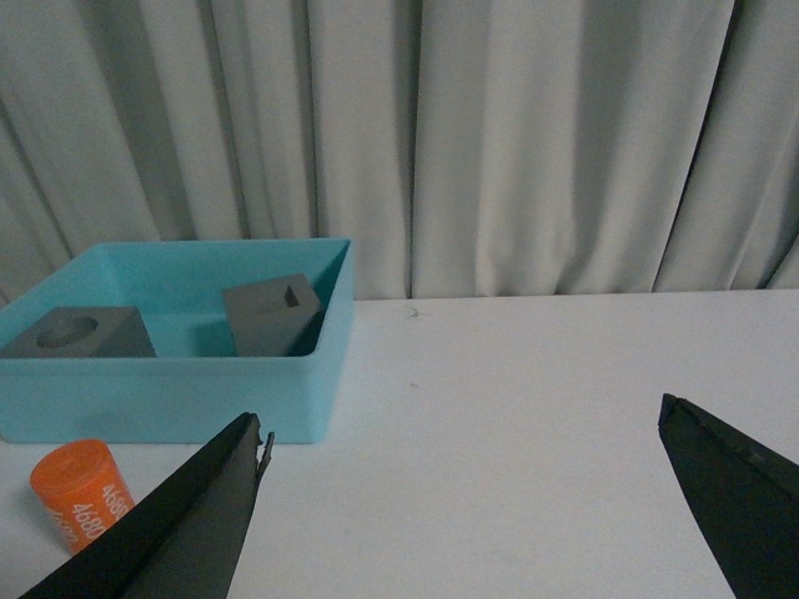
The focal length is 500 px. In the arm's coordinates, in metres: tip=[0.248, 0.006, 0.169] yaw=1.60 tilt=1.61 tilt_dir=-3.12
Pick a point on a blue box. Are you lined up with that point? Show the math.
Blue box: at (295, 398)
Spot straight below the gripper: below the image
Gap right in the image ~ -0.102 m
Gap up in the image ~ 0.253 m
Image right, in the arm's axes = (cos(yaw), sin(yaw)) = (cos(1.60), sin(1.60)) = (-0.029, 1.000)
Image up, in the arm's axes = (-sin(yaw), cos(yaw)) = (-1.000, -0.029)
Move = gap right * image right + gap up * image up = -0.102 * (-0.029, 1.000) + 0.253 * (-1.000, -0.029) = (-0.250, -0.109) m
Target = tip + move = (0.248, 0.006) + (-0.250, -0.109) = (-0.002, -0.103) m
Length of the move = sqrt((-0.250)**2 + (-0.109)**2) = 0.273 m
Lined up (within 0.02 m)? 0.273 >= 0.02, so no
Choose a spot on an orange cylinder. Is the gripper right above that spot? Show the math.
Orange cylinder: at (81, 489)
Spot straight below the gripper: below the image
Gap right in the image ~ -0.221 m
Gap up in the image ~ 0.150 m
Image right, in the arm's axes = (cos(yaw), sin(yaw)) = (cos(1.60), sin(1.60)) = (-0.029, 1.000)
Image up, in the arm's axes = (-sin(yaw), cos(yaw)) = (-1.000, -0.029)
Move = gap right * image right + gap up * image up = -0.221 * (-0.029, 1.000) + 0.150 * (-1.000, -0.029) = (-0.144, -0.225) m
Target = tip + move = (0.248, 0.006) + (-0.144, -0.225) = (0.104, -0.219) m
Length of the move = sqrt((-0.144)**2 + (-0.225)**2) = 0.267 m
Lined up (within 0.02 m)? 0.267 >= 0.02, so no
